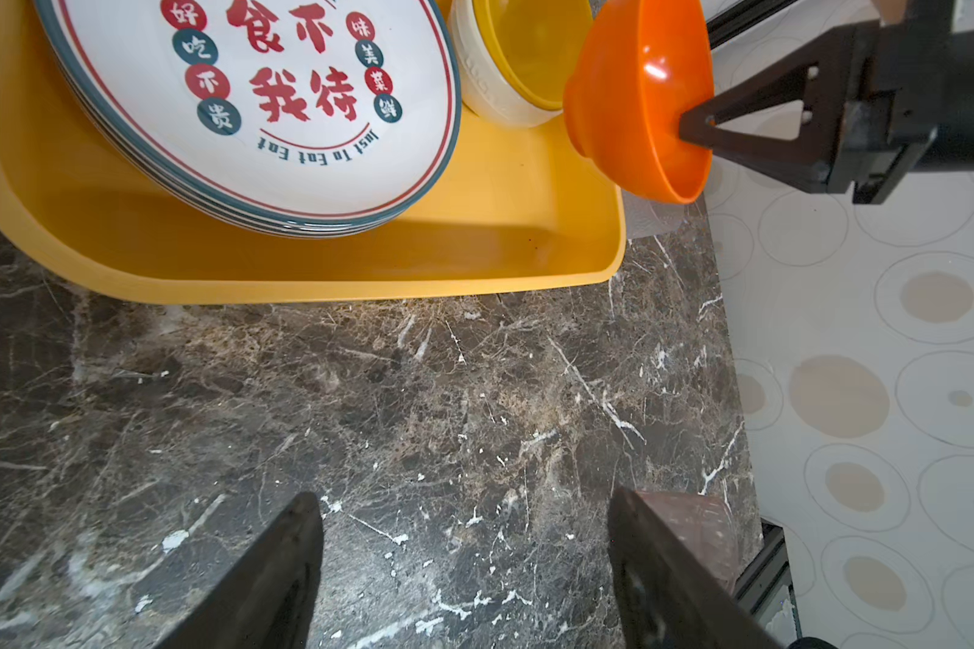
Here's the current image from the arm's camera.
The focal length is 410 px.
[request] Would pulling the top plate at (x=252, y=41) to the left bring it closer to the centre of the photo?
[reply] No
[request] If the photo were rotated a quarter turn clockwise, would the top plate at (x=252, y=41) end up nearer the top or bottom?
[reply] Top
